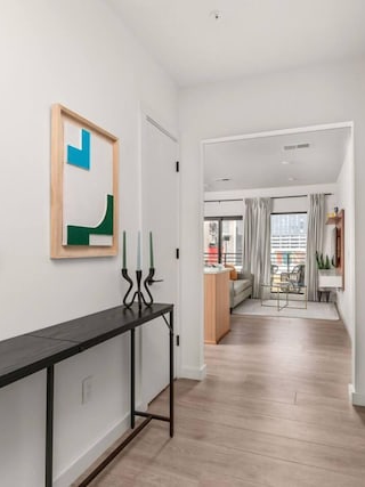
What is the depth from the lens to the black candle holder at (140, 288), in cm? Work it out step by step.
Opposite edges: (140, 269), (140, 308)
Physical size across the view ~ 23.5 cm
Size in pixels = 308 - 269 = 39 px
Focal length ~ 350 px
Distance from the camera = focal length * physical size / size in pixels = 350 * 23.5 / 39 = 210.9 cm
